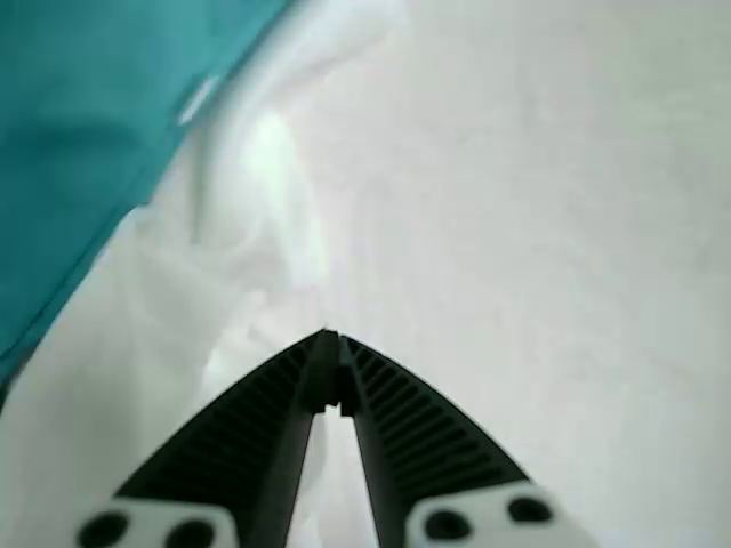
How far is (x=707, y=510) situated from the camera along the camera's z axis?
0.181m

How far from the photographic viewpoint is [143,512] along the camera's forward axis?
7.6 centimetres

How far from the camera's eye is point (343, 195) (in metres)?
0.158

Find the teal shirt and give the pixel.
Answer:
[93,127]

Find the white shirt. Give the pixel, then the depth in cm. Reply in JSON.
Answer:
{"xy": [230, 252], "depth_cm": 16.8}

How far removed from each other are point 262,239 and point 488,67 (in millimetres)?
84

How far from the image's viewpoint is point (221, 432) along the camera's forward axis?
0.095 metres

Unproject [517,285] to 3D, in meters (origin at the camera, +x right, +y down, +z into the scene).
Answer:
(0.051, 0.006, 0.163)

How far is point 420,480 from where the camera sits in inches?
3.32

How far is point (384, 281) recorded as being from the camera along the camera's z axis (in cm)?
16.6

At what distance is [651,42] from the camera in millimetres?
141

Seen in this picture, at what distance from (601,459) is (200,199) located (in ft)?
0.522

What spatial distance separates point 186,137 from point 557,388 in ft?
0.466

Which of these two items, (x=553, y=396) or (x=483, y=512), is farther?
(x=553, y=396)

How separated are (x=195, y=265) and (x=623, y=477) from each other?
6.38 inches

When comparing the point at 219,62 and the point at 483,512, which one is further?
the point at 219,62

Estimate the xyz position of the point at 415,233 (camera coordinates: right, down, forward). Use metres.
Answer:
(0.019, -0.011, 0.161)

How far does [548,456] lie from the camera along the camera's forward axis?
180 millimetres
